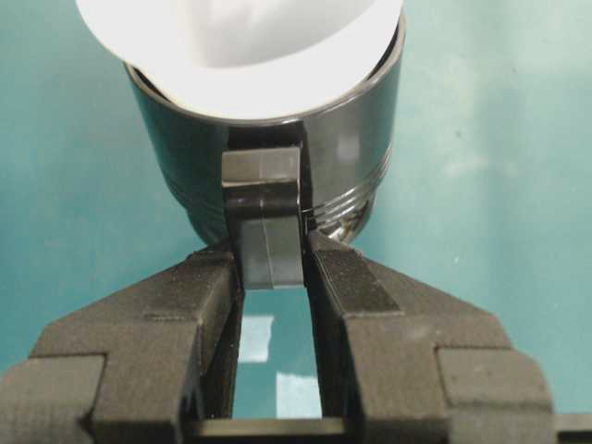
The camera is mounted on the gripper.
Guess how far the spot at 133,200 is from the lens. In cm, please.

~24.6 cm

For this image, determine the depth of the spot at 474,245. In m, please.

~0.236 m

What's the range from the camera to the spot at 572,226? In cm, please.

~23.9 cm

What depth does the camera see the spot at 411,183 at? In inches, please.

~9.7 in

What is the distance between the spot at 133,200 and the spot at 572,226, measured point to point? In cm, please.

~18.1 cm

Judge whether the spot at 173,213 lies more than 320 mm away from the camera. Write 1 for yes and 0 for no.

0

